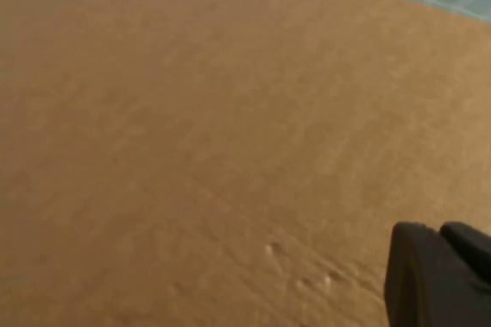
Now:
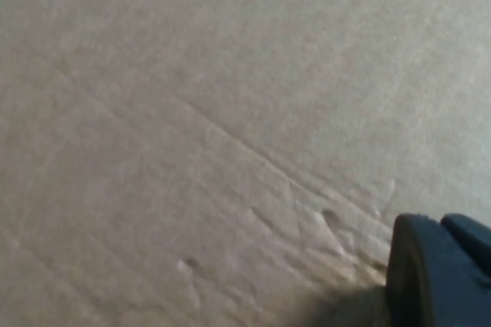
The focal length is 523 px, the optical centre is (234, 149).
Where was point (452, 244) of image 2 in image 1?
on the gripper
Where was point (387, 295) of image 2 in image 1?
on the gripper
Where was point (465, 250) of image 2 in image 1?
on the gripper
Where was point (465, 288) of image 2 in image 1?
on the gripper
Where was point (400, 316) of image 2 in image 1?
on the gripper
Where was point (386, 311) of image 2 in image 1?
on the gripper
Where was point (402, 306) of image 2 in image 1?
on the gripper
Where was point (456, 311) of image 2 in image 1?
on the gripper
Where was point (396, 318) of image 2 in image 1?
on the gripper
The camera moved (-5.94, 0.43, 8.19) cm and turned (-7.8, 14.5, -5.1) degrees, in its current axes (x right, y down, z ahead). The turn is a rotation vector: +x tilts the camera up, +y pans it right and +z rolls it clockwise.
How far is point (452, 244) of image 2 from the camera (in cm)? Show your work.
In image 1: it moves with the camera, so can't triangulate
Depth by eye ≈ 10.3 cm
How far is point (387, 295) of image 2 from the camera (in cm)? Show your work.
In image 1: it moves with the camera, so can't triangulate
Depth by eye ≈ 11.8 cm
